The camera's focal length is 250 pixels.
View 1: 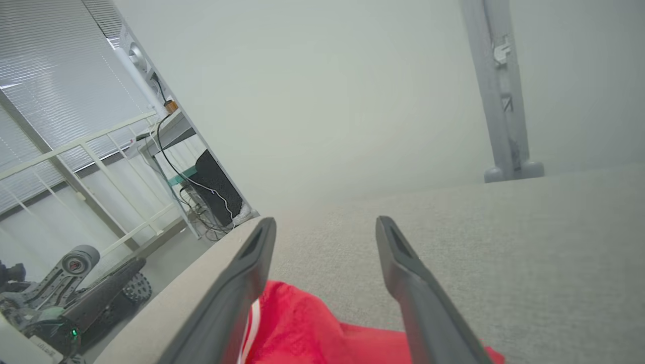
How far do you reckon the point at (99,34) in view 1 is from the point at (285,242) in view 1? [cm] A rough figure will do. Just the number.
336

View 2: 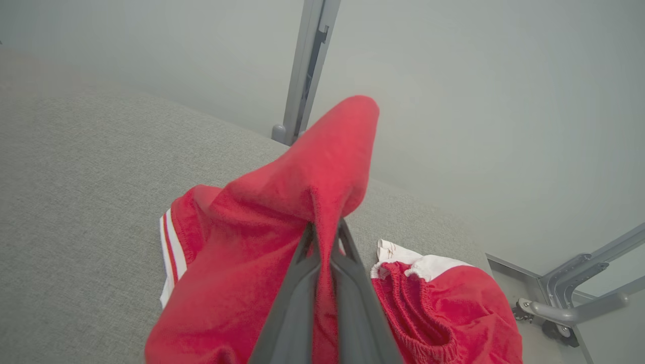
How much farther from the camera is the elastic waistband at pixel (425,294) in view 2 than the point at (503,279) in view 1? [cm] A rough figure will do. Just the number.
3

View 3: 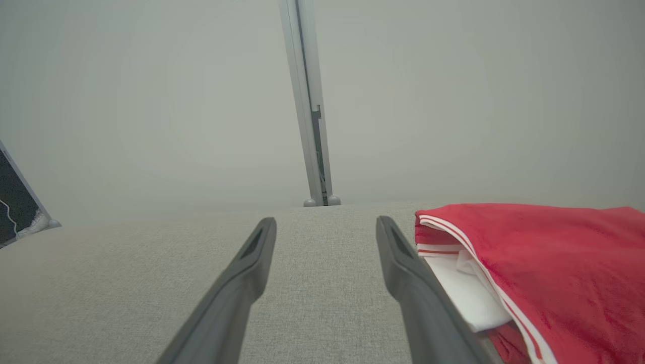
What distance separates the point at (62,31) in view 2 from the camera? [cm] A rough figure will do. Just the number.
66

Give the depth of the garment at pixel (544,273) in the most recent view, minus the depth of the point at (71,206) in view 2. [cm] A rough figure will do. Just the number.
-6

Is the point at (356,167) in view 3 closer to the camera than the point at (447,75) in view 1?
No

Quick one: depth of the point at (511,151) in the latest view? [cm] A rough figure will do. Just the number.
64

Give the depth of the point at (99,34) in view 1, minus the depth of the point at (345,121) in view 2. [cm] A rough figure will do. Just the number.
223

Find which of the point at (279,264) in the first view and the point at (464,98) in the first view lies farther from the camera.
point at (464,98) in the first view

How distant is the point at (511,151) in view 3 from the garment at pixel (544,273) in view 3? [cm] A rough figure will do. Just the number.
60

